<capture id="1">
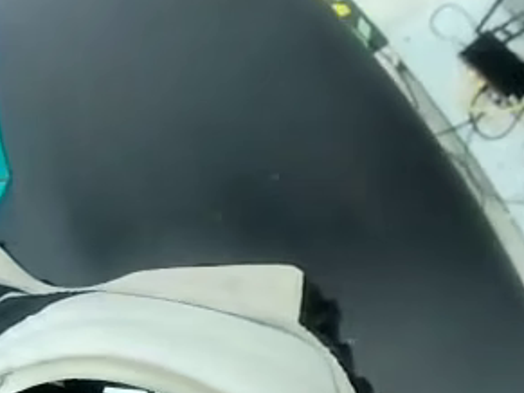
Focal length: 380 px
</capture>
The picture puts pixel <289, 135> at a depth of 30.7 centimeters.
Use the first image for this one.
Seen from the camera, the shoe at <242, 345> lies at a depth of 7.7 centimeters.
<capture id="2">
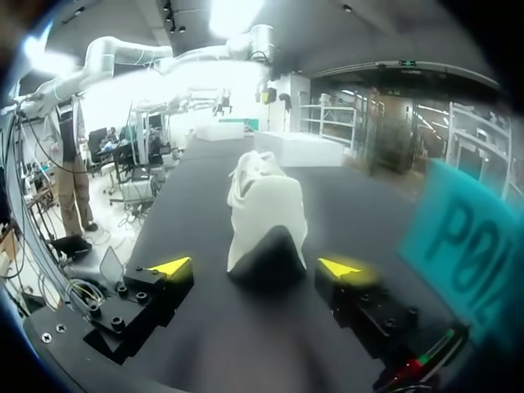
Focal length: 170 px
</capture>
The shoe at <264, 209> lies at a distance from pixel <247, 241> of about 3.8 centimeters.
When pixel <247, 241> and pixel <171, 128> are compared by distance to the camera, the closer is pixel <247, 241>.
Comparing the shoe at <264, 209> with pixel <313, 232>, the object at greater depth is pixel <313, 232>.
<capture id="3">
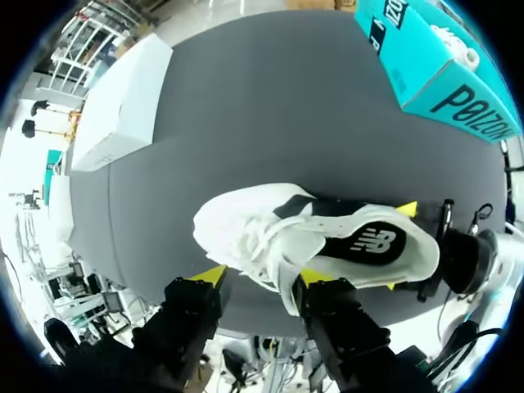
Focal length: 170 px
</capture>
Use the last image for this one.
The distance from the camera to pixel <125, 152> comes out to 29.8 centimeters.
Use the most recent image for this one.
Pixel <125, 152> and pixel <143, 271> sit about 28.7 centimeters from each other.
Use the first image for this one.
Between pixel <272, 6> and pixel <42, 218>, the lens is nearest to pixel <272, 6>.
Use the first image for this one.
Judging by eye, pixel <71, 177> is 37.8 centimeters from the camera.
